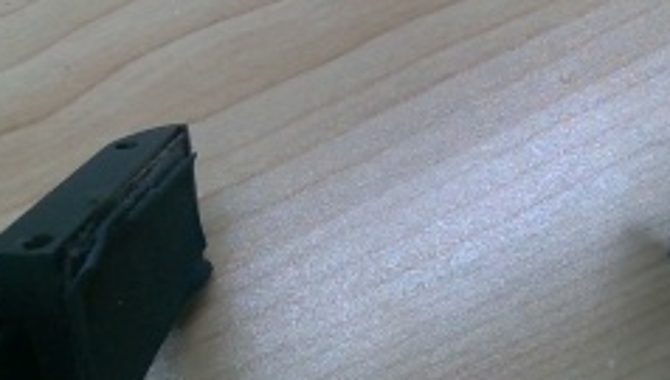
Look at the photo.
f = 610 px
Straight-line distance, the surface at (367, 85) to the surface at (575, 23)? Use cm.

4.5 centimetres

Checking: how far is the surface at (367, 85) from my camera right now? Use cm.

11.7 centimetres

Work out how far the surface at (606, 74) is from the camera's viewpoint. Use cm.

11.4 centimetres

